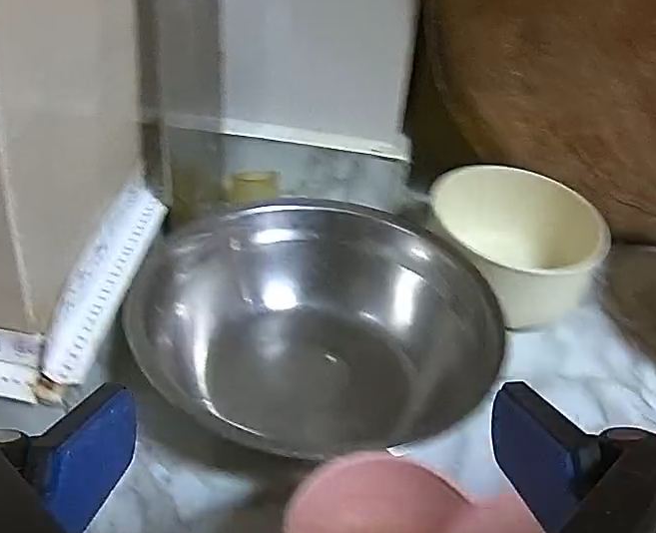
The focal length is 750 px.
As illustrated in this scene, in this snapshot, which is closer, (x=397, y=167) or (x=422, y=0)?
(x=422, y=0)

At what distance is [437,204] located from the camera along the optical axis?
1.479 ft

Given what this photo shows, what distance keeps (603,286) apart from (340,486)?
0.292 m

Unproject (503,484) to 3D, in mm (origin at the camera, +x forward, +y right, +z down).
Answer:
(359, 88, 111)

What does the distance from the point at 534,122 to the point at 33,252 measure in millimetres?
329

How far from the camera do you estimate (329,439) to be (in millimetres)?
371

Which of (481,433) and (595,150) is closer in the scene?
(481,433)

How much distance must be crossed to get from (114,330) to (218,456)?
0.086m

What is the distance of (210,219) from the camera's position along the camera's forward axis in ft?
1.369

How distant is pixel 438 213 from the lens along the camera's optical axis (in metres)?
0.440

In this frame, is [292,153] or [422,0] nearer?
[422,0]

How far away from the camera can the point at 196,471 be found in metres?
0.347

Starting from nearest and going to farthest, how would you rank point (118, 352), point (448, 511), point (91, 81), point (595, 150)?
point (448, 511)
point (91, 81)
point (118, 352)
point (595, 150)

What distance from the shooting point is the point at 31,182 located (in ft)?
0.896

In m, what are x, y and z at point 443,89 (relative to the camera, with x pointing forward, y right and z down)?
(0.463, 0.074, -0.112)

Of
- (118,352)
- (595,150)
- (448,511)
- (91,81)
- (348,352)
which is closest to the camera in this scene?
(448,511)

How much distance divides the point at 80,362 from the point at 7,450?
23.0cm

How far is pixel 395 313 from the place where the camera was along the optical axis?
0.426m

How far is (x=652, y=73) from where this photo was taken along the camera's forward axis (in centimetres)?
44.4

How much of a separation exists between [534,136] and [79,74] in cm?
30.5

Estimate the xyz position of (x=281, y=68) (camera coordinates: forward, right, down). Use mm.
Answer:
(473, -30, -128)

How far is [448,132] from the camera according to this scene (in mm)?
504

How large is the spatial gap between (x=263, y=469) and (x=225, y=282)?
0.113 metres
